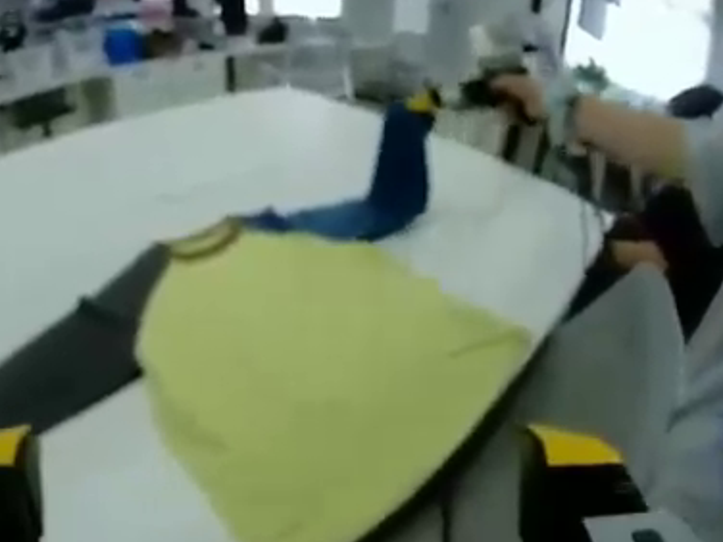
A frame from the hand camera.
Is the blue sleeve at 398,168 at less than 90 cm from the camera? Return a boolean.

true

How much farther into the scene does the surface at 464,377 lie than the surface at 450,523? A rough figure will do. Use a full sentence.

The surface at 464,377 is more remote from the camera than the surface at 450,523 by 12 cm.

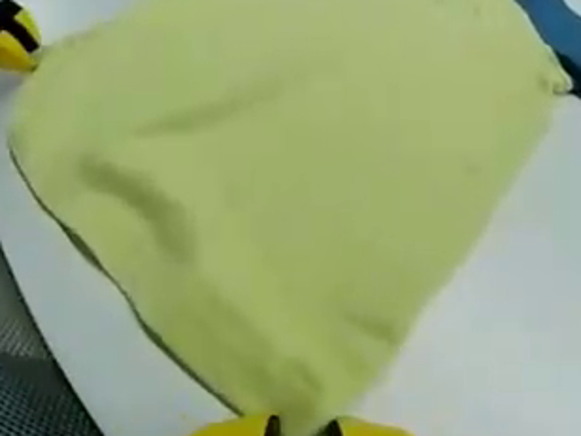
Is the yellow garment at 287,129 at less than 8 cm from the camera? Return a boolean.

false

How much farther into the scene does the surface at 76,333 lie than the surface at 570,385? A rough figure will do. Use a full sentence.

The surface at 76,333 is more remote from the camera than the surface at 570,385 by 3 cm.

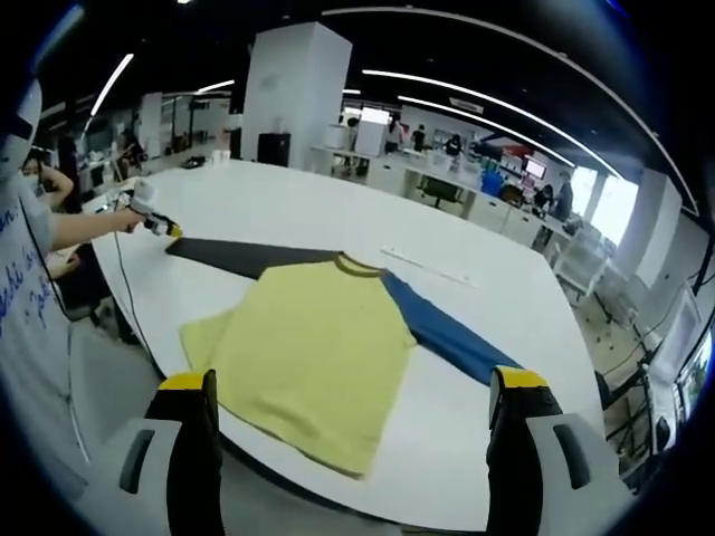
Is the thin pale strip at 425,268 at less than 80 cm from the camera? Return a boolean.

true

